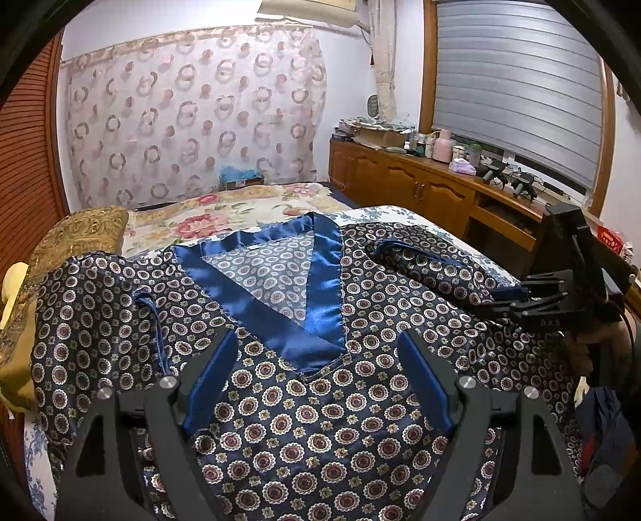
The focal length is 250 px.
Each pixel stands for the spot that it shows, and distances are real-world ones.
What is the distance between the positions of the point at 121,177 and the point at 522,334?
90.70 inches

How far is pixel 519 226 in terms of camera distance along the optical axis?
2.928ft

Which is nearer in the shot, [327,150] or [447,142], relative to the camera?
[447,142]

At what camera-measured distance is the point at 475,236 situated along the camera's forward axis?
1227 millimetres

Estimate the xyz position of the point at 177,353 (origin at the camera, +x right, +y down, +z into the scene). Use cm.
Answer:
(-12.3, 7.6, 18.0)

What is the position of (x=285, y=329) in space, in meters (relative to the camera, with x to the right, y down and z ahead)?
(-0.030, 0.057, 0.217)

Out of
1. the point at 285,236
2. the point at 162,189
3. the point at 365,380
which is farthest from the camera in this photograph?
the point at 162,189

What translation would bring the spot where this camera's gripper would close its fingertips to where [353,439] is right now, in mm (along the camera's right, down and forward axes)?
(23, 80, 3)

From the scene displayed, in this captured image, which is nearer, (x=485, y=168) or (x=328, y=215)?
(x=328, y=215)

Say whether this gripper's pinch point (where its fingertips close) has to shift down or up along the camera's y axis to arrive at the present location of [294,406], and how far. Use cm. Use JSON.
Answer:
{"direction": "down", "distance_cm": 6.6}

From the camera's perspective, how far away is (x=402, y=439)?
13.1 cm

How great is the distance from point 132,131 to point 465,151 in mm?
2420

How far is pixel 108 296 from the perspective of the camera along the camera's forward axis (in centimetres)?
18.9

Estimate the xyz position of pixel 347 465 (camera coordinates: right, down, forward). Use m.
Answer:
(0.019, 0.125, 0.116)

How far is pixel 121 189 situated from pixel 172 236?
120.8 cm

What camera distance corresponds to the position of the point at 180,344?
18.8cm

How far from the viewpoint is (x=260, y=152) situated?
1.880 m

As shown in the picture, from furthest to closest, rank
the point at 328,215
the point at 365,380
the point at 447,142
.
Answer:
the point at 447,142 > the point at 328,215 > the point at 365,380

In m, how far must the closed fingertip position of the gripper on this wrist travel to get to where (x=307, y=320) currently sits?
0.102

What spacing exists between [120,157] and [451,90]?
8.556 feet

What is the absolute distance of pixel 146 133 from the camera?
4.399 ft

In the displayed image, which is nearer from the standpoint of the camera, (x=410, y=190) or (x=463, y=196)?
(x=463, y=196)

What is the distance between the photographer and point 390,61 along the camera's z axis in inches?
59.65

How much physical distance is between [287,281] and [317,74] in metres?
2.195

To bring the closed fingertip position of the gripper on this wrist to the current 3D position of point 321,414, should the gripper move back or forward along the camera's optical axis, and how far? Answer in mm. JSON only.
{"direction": "forward", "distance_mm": 21}

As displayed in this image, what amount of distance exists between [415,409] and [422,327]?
0.307ft

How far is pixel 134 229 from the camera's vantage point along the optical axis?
95.5 cm
